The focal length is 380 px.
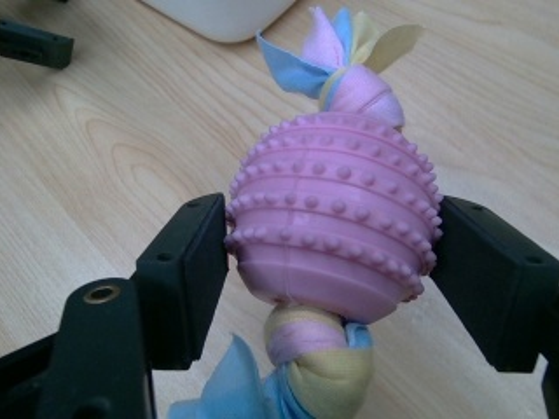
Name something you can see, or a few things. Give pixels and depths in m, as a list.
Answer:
- pink studded rubber ball toy (336,217): 0.078 m

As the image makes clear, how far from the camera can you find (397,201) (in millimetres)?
80

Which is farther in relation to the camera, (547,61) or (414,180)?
(547,61)

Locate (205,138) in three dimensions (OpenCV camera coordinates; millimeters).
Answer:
(-45, -43, 234)

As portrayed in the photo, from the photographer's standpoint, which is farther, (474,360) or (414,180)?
(474,360)

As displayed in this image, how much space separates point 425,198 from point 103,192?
0.652 feet

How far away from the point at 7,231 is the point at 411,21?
282 millimetres

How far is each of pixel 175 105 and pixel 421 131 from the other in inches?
6.05

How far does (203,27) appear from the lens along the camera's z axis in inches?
9.77

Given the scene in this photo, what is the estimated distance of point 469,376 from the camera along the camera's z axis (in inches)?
6.47

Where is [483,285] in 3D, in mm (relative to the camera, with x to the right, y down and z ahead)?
(43, 16, 77)

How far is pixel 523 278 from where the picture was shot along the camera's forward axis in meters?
0.07

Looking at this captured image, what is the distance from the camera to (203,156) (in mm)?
229

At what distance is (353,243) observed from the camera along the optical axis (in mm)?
76

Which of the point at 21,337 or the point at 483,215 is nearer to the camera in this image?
the point at 483,215

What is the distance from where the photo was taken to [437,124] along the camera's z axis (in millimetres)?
214

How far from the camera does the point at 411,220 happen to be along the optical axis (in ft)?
0.27
